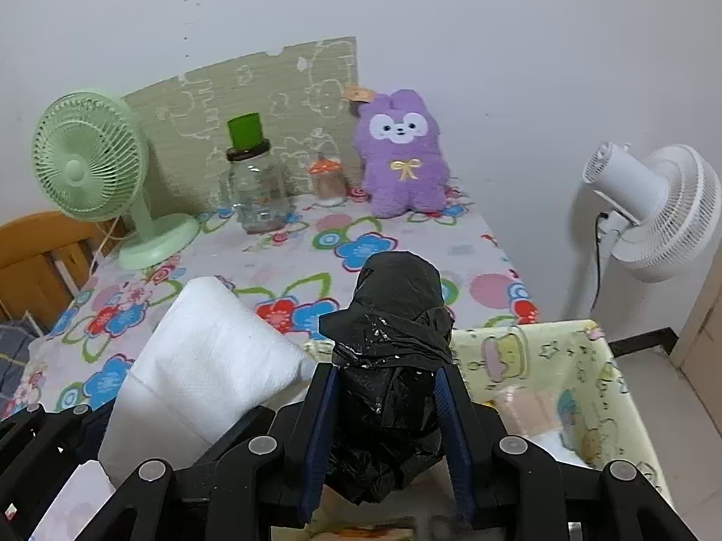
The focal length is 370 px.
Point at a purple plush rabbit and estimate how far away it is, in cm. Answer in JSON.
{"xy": [402, 157], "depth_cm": 53.2}
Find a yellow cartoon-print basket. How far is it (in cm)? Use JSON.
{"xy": [624, 393], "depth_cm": 16.9}
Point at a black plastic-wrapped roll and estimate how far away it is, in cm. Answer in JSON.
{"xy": [389, 351], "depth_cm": 11.8}
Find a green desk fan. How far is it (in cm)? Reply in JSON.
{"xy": [95, 171], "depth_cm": 38.2}
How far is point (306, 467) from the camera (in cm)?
7.3
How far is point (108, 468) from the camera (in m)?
0.088
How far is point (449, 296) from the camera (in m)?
0.401
